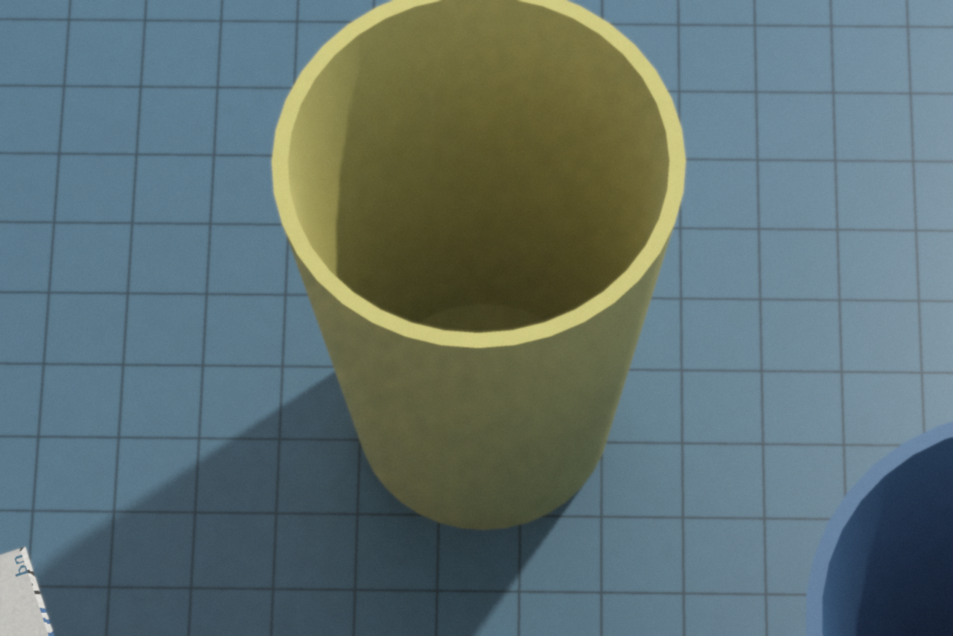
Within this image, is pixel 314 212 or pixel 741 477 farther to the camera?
pixel 741 477

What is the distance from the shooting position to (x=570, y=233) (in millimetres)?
771

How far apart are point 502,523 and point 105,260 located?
10.8 cm

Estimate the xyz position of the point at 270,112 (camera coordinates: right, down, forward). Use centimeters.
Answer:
(-4.6, -4.6, 83.3)

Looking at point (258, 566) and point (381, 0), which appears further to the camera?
point (381, 0)

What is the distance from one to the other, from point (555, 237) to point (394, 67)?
6.7 centimetres

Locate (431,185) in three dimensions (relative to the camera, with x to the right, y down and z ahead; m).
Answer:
(-0.009, -0.027, 0.765)

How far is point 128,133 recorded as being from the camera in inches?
32.71

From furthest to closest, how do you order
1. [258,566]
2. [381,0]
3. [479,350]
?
[381,0], [258,566], [479,350]

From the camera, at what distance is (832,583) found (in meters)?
0.704

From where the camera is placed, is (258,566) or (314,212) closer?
(314,212)

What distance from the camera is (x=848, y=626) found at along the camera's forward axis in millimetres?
727

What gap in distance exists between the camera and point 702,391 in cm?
80.2

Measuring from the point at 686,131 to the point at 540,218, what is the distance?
0.068m

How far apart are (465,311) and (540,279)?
2.2 centimetres

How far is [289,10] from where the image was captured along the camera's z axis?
84.4 cm

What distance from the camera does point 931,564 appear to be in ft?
2.439

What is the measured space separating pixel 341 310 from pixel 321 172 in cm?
4.5

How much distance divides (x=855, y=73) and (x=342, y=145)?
0.504 ft

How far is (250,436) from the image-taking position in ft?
2.619

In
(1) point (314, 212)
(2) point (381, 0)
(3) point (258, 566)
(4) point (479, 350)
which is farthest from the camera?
(2) point (381, 0)

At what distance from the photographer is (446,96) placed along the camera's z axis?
2.429 ft

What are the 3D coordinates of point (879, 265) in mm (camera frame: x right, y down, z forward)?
(88, -11, 815)
